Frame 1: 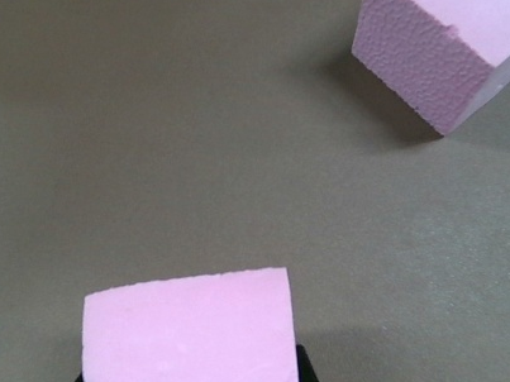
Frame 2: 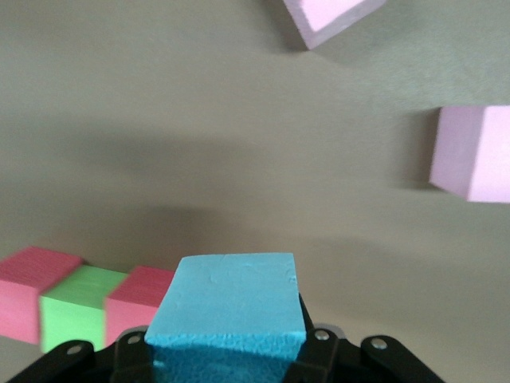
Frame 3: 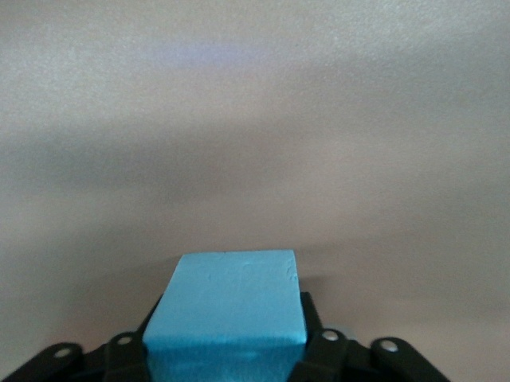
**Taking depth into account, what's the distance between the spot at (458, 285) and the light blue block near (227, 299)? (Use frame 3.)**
~12.7 centimetres

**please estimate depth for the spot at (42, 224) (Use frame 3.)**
~16.1 centimetres

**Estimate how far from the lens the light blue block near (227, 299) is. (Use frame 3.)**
~12.8 centimetres

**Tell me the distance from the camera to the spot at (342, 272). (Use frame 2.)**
~29.1 centimetres

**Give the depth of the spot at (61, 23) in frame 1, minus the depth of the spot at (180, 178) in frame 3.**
10.5 centimetres

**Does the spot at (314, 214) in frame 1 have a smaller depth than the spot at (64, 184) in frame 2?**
yes

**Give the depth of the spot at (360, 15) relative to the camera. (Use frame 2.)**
~22.4 centimetres

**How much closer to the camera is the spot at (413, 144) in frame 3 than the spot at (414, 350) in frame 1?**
5.6 centimetres

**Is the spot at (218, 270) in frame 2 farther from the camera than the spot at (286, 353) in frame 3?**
yes

